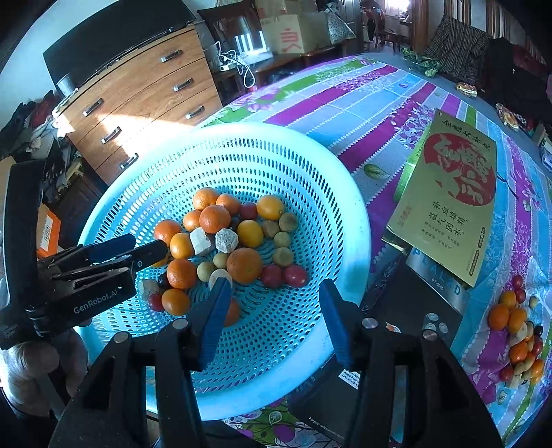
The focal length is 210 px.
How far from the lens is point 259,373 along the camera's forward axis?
130mm

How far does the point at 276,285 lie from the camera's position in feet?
0.77

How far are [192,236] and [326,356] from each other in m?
0.22

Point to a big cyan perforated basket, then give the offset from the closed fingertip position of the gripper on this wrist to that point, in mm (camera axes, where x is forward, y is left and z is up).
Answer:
(345, 193), offset (52, -62, 69)

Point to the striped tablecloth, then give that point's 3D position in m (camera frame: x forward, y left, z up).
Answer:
[362, 93], at (0.478, -0.250, 0.390)

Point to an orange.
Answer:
(232, 313)

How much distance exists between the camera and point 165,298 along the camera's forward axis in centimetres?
22.4

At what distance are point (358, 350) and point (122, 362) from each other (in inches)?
3.30

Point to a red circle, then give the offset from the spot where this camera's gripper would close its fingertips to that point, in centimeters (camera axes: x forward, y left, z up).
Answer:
[452, 193], offset (4.1, -19.4, 7.6)

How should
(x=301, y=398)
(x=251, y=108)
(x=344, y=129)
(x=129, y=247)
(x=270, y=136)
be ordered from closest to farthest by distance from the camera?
(x=301, y=398) < (x=129, y=247) < (x=270, y=136) < (x=344, y=129) < (x=251, y=108)

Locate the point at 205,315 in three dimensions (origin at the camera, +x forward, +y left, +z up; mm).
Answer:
(82, 30, -37)

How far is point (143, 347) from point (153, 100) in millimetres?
1087

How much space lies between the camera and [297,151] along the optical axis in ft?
0.78

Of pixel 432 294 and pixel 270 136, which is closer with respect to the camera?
pixel 432 294

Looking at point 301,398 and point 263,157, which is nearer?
point 301,398

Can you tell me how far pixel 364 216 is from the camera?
6.35 inches

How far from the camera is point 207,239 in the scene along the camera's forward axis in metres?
0.27

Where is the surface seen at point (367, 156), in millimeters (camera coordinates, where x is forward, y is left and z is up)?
(351, -171, 136)

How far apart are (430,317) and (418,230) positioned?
0.277 ft

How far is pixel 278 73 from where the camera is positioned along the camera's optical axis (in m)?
1.05

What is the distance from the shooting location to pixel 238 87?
105.5 cm
